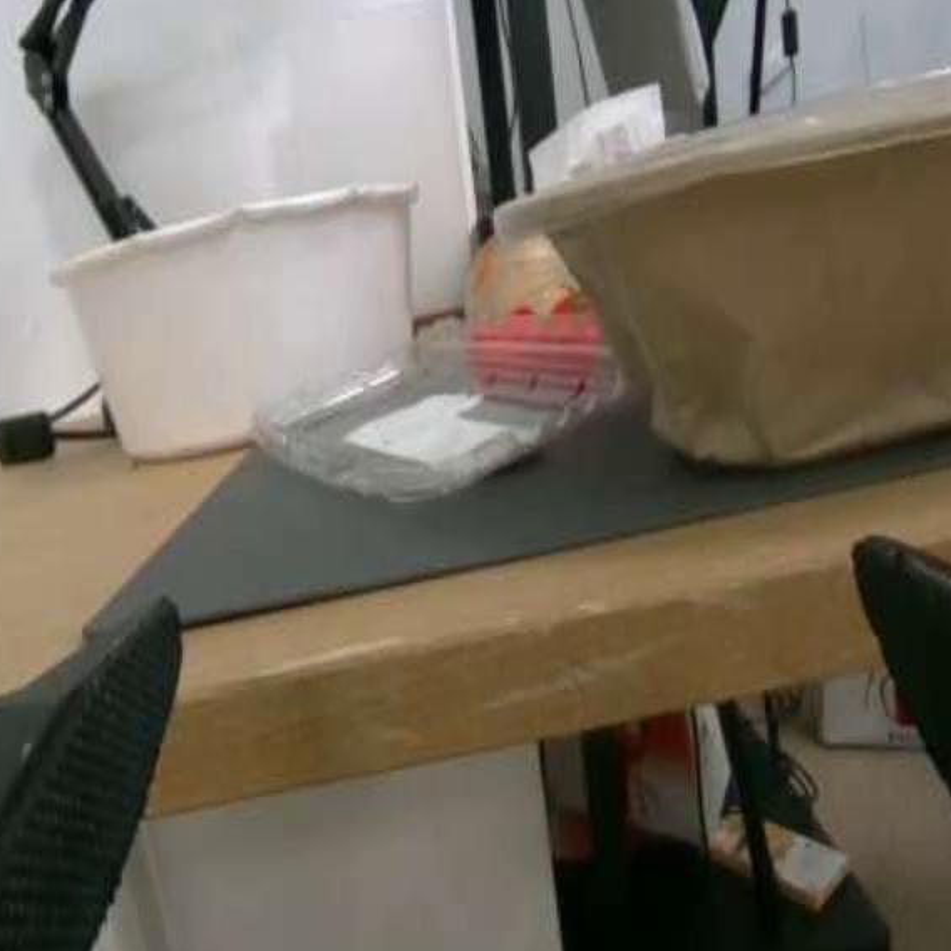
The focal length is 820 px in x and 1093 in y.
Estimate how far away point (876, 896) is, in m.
1.23
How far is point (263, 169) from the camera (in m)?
0.79
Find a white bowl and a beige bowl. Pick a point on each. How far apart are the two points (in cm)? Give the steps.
White bowl: at (243, 323), depth ≈ 43.8 cm
Beige bowl: at (881, 265), depth ≈ 19.4 cm
Gap in the image plane ≈ 21.6 cm
Depth gap = 43.8 - 19.4 = 24.4 cm
Distance = √(gap in the image plane² + depth gap²) = √(21.6² + 24.4²) = 32.6 cm
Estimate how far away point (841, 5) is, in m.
2.42
